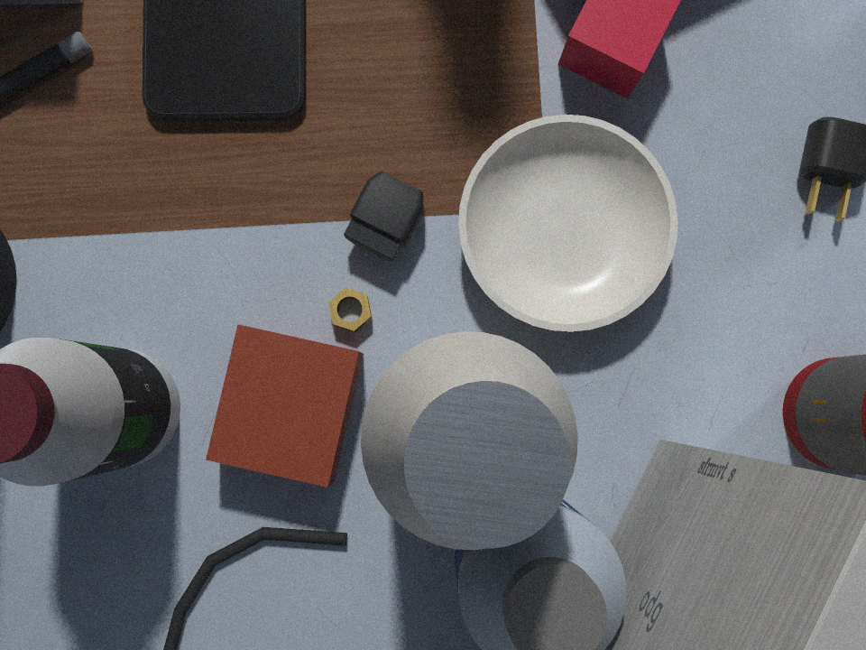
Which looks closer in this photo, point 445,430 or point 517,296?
point 445,430

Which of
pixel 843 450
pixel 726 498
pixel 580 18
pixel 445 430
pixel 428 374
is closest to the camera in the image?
pixel 445 430

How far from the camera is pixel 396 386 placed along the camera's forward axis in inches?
9.93

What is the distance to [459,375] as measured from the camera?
23.3 centimetres

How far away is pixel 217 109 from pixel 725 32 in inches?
8.64

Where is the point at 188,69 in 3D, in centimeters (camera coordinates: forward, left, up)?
(40.7, 10.3, 10.7)

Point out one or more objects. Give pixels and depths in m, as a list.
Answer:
- bottle (544, 589): 0.285 m
- plug (834, 159): 0.393 m

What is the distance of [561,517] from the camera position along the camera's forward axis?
0.318 metres

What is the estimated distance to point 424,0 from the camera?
41.7 cm

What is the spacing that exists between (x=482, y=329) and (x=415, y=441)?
0.235 meters

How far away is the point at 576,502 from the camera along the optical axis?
40.2cm

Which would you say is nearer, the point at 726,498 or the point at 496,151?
the point at 726,498

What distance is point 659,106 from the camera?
414 millimetres

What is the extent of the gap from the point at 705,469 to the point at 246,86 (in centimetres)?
24.0

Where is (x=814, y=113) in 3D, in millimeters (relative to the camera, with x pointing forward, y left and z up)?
(414, -163, 90)

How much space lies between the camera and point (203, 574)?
0.395 metres

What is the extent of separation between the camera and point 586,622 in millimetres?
284
